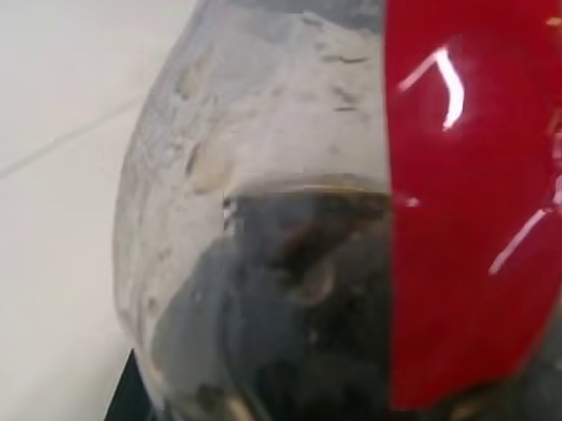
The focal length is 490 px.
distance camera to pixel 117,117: 353 mm
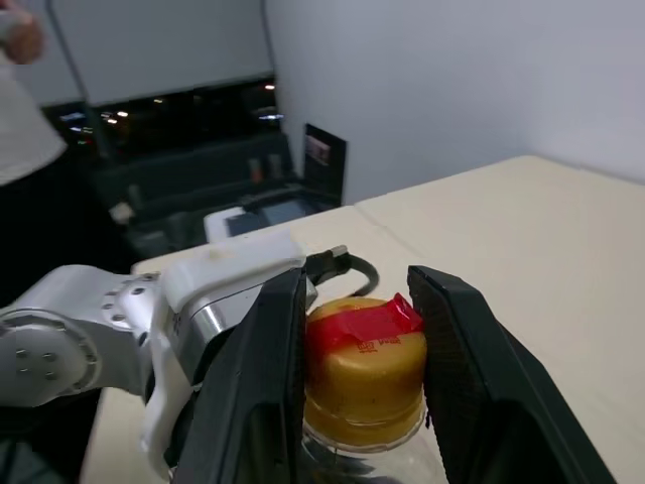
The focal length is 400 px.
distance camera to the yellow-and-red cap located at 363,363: 77 mm
